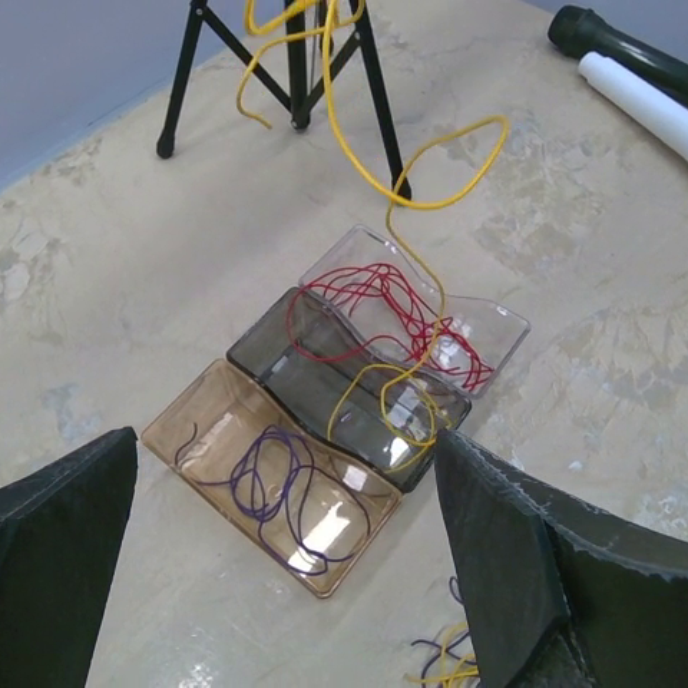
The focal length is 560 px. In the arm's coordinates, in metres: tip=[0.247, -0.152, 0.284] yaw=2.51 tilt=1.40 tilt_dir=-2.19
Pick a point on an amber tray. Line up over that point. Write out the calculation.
Amber tray: at (208, 429)
Spot straight below the gripper: (319, 594)
Gap right in the picture ≈ -0.085 m
Gap up in the picture ≈ 0.121 m
Picture right, in the arm's axes = (cos(yaw), sin(yaw)) = (cos(2.51), sin(2.51)) = (-0.807, 0.590)
Picture up, in the arm's axes = (-sin(yaw), cos(yaw)) = (-0.590, -0.807)
Move = gap right · picture right + gap up · picture up = -0.085 · (-0.807, 0.590) + 0.121 · (-0.590, -0.807) = (-0.003, -0.148) m
New position = tip + move = (0.247, -0.152) + (-0.003, -0.148) = (0.244, -0.300) m
Length of the move = √((-0.003)² + (-0.148)²) = 0.148 m
Lined up already (within 0.02 m)? 0.148 ≥ 0.02, so no
